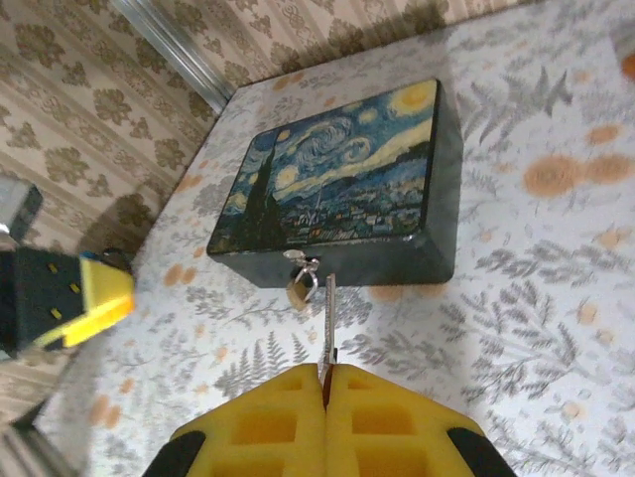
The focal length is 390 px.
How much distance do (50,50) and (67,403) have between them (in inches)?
22.41

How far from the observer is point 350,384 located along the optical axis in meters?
0.081

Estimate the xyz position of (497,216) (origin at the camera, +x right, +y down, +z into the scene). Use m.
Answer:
(0.160, -0.020, 0.349)

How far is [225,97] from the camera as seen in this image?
881 mm

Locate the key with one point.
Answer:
[327,313]

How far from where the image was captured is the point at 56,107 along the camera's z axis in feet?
2.141

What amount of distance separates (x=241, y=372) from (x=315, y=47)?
1.821 feet

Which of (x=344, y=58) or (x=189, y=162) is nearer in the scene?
(x=344, y=58)

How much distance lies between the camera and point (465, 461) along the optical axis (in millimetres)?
54

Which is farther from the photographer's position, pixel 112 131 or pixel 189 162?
pixel 189 162

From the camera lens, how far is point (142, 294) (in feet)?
1.998

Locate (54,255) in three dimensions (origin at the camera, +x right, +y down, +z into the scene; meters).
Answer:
(-0.160, 0.011, 0.231)

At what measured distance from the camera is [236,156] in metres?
0.678

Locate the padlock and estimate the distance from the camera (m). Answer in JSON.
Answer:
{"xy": [299, 288], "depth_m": 0.396}

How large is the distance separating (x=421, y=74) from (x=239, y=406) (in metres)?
0.534

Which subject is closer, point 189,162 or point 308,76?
point 308,76

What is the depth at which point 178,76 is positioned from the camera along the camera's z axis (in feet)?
2.689

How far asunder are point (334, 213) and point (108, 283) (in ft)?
0.597

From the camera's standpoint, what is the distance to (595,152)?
330mm
